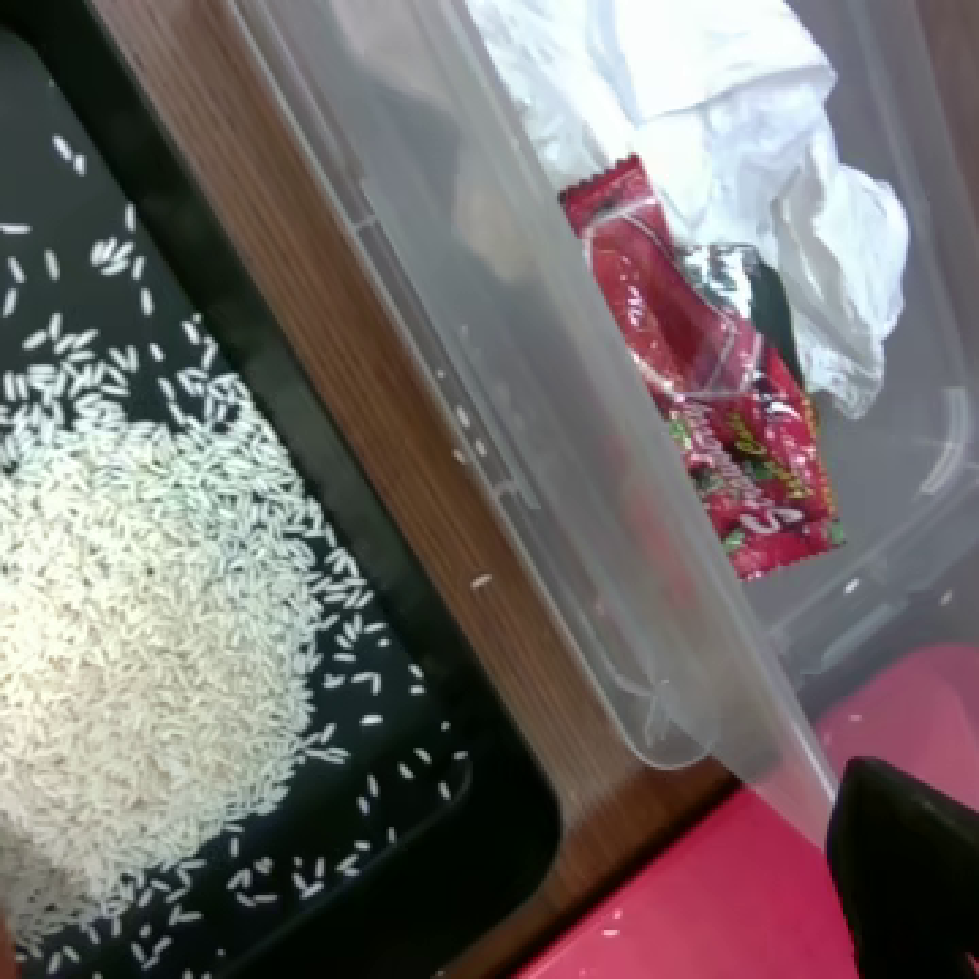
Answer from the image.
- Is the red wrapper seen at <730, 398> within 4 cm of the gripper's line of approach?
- no
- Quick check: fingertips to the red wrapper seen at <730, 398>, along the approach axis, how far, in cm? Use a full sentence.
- Looking down the gripper's axis, the fingertips are behind the red wrapper seen at <730, 398> by 15.3 cm.
